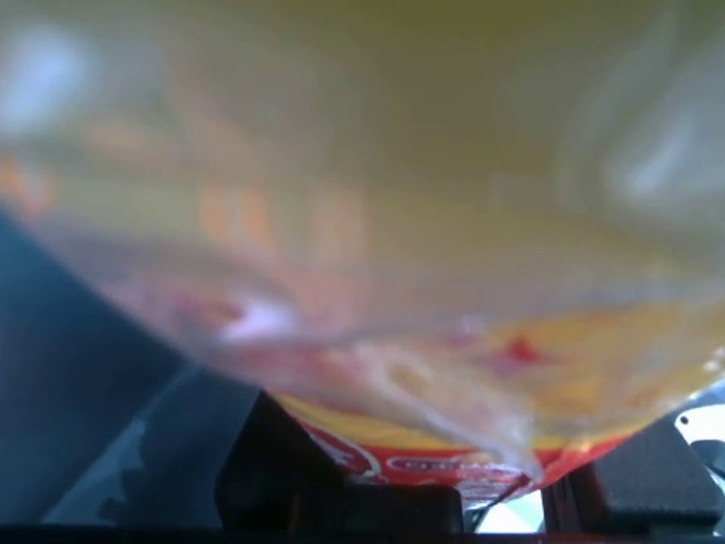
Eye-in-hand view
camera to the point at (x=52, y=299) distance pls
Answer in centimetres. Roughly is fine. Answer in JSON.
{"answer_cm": 28}
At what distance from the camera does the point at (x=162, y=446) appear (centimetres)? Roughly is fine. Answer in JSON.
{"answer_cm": 24}
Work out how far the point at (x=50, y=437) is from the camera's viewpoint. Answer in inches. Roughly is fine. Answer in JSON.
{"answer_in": 10}
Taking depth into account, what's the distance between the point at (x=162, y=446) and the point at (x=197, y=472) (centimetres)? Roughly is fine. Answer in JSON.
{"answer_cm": 2}
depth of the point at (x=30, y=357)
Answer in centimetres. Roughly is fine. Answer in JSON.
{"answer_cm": 26}
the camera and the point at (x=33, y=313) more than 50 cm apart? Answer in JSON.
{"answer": false}
